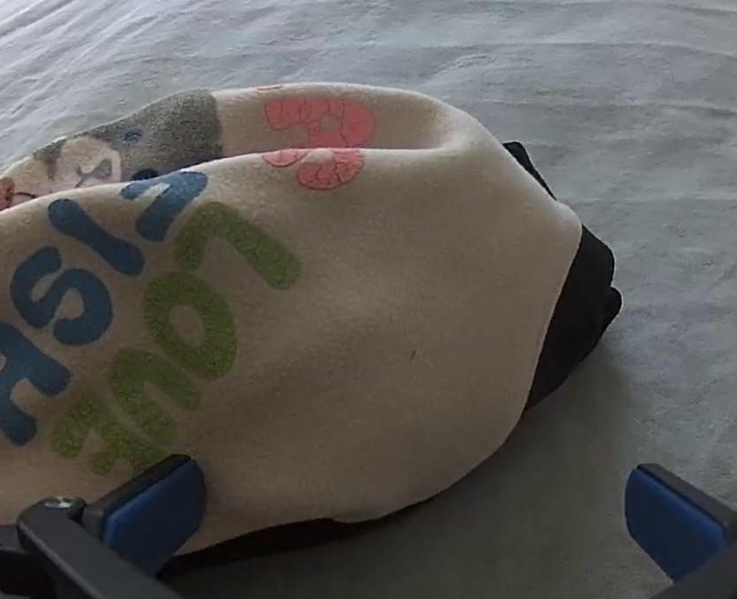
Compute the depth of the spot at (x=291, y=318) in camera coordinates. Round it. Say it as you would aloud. twelve centimetres
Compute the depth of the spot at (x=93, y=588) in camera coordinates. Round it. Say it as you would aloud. seven centimetres
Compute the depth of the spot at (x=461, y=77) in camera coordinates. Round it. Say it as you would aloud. thirty centimetres
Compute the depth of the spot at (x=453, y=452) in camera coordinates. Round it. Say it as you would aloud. thirteen centimetres
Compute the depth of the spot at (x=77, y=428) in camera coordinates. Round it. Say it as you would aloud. thirteen centimetres
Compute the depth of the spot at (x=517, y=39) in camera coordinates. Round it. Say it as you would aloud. thirty-two centimetres
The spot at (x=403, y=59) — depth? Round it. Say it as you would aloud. thirty-two centimetres
